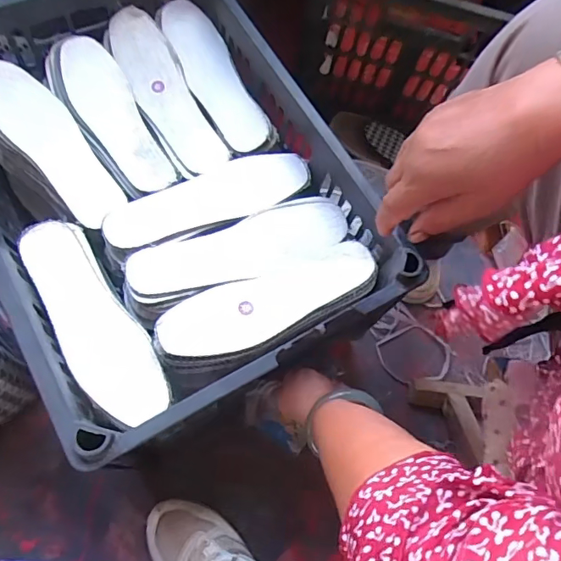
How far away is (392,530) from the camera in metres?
0.240

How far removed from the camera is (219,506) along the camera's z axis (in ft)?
2.005

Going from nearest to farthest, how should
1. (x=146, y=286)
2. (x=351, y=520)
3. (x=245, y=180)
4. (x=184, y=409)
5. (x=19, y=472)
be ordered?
(x=351, y=520) < (x=184, y=409) < (x=146, y=286) < (x=245, y=180) < (x=19, y=472)

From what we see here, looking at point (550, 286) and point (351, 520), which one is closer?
point (550, 286)

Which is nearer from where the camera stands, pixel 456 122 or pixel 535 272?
pixel 535 272

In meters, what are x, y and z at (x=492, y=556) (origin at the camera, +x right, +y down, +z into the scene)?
(0.076, 0.099, 0.168)

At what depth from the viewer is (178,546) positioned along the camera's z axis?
53.7 centimetres

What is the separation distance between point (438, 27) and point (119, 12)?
413 millimetres

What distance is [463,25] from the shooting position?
0.611 metres

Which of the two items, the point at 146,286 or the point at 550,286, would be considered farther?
the point at 146,286

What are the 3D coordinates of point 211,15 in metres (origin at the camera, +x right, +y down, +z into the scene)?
(-0.086, -0.331, 0.590)

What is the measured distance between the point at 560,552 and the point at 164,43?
62.1cm

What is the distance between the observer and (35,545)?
1.846 feet

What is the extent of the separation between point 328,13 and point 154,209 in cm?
39.2

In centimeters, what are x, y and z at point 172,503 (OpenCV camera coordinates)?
(-13.1, 27.0, 57.0)

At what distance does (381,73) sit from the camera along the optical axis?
736mm

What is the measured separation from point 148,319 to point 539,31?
41.0 centimetres

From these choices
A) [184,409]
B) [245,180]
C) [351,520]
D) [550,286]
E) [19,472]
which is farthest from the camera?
[19,472]

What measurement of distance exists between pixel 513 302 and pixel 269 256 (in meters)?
0.281

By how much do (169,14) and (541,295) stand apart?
1.851ft

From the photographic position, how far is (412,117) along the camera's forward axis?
82.0cm

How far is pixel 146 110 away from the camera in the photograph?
0.564 m

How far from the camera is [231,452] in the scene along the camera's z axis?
0.638m
